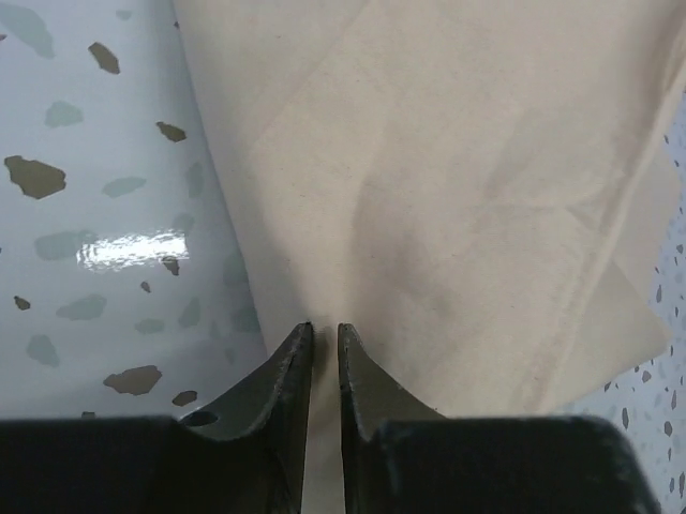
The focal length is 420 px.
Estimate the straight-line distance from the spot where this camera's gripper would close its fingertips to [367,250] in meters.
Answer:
0.058

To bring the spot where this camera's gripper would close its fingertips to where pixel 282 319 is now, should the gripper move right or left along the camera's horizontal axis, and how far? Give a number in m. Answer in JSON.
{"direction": "left", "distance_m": 0.021}

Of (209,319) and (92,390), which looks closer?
(92,390)

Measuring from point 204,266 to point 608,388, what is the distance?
14.97 inches

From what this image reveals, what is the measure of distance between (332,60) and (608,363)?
0.282 m

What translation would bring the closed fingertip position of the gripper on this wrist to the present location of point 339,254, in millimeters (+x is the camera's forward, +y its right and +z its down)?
(39, 3, -27)

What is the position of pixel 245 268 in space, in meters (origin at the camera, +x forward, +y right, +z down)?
(0.197, -0.049, 0.004)

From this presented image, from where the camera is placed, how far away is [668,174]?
19.75 inches

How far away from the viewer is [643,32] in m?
0.231

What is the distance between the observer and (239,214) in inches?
7.20

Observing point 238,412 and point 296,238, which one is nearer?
point 238,412

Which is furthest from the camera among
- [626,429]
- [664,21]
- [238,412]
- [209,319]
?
[626,429]

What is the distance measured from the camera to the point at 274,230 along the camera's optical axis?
17.7 centimetres

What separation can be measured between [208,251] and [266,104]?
0.070 m

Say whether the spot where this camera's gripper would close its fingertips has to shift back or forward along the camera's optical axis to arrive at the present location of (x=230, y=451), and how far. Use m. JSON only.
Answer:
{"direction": "back", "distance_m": 0.104}

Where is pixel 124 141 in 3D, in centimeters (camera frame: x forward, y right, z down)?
(17.3, -9.4, -5.0)

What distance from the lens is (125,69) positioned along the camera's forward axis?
175mm

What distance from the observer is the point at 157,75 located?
0.596 ft

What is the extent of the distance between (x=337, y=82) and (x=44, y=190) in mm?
126

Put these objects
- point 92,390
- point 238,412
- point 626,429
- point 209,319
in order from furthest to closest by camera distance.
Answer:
1. point 626,429
2. point 209,319
3. point 92,390
4. point 238,412

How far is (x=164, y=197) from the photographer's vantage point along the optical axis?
18.1cm

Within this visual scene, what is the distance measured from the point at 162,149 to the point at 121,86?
29 mm

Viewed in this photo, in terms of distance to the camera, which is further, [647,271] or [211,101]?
[647,271]

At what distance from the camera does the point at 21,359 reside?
149mm

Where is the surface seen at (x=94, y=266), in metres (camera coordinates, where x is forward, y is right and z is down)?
(0.165, -0.101, 0.002)

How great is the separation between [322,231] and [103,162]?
0.306 feet

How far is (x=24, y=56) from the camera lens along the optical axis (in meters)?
0.156
